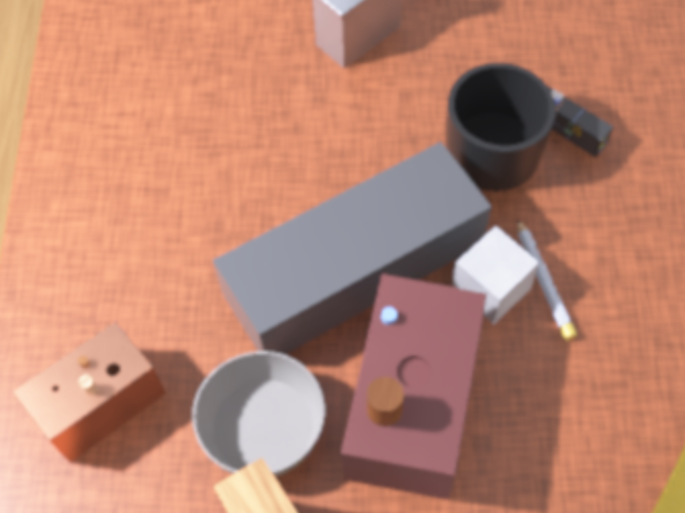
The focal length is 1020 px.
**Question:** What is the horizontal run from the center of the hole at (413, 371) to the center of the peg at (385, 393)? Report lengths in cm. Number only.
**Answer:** 3.0

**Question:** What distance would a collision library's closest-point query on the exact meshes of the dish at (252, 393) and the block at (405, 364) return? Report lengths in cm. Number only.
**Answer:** 1.8

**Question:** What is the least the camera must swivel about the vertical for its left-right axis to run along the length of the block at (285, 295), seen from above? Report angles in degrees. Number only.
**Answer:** 31

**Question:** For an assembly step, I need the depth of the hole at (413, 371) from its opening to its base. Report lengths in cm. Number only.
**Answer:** 0.4

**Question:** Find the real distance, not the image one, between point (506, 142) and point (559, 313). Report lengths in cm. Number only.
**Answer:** 14.7

